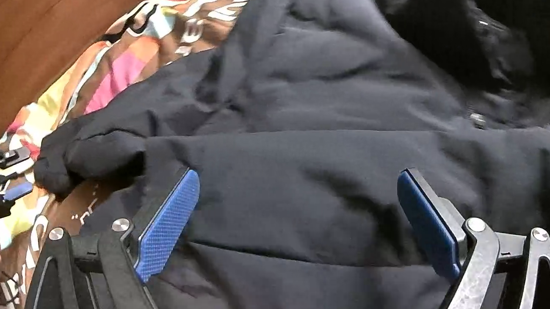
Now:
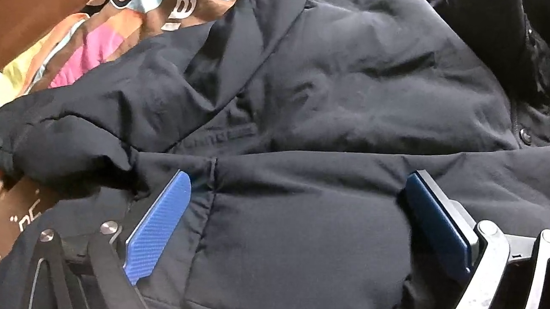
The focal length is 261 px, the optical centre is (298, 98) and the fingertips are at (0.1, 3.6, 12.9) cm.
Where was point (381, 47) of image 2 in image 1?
[332, 60]
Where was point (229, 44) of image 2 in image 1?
[223, 68]
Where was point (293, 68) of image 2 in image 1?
[267, 82]
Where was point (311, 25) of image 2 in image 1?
[280, 47]
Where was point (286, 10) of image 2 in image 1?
[262, 37]
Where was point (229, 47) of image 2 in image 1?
[223, 70]
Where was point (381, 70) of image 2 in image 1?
[330, 78]
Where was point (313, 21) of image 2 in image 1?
[282, 43]
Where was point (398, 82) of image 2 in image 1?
[343, 86]
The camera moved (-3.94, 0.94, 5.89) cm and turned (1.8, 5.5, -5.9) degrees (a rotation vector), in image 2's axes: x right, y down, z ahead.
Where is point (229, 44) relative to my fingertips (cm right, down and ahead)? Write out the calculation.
Match in image 1: (223, 68)
Lens distortion: small
Corrected for the turn = (223, 68) rotated by (-1.8, -5.5, 5.9) degrees = (199, 66)
Disparity in x = 199 - 229 = -30 px
Pixels from centre = 199 - 298 = -99 px
Depth = (focal length × move right - pixels from centre × move ahead) / disparity = (261 × (-3.94) - (-99) × 5.89) / (-30) = (-1028.34 - (-583.11)) / (-30) = -445.23 / (-30) = 14.8 cm
Right of the camera ≈ -4.1 cm
Down from the camera ≈ -3.2 cm
Offset = (right, down, depth) - fingertips = (-4.1, -3.2, 14.8) - (0.1, 3.6, 12.9) = (-4.2, -6.8, 1.9) cm
Would the fingertips close on that exact spot? no
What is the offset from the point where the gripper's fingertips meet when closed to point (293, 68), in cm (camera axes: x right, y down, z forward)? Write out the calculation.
Match in image 1: (267, 82)
Lens distortion: small
Corrected for the turn = (267, 82) rotated by (-1.8, -5.5, 5.9) degrees = (243, 86)
Disparity in x = 243 - 293 = -50 px
Pixels from centre = 243 - 298 = -55 px
Depth = (focal length × move right - pixels from centre × move ahead) / disparity = (261 × (-3.94) - (-55) × 5.89) / (-50) = (-1028.34 - (-323.95)) / (-50) = -704.39 / (-50) = 14.1 cm
Right of the camera = (x - centre x) × depth / focal length = (293 - 298) × 14.1 / 261 = -0.3 cm
Down from the camera = (y - centre y) × depth / focal length = (68 - 98) × 14.1 / 261 = -1.6 cm
Offset = (right, down, depth) - fingertips = (-0.3, -1.6, 14.1) - (0.1, 3.6, 12.9) = (-0.4, -5.2, 1.2) cm
Would the fingertips close on that exact spot? no
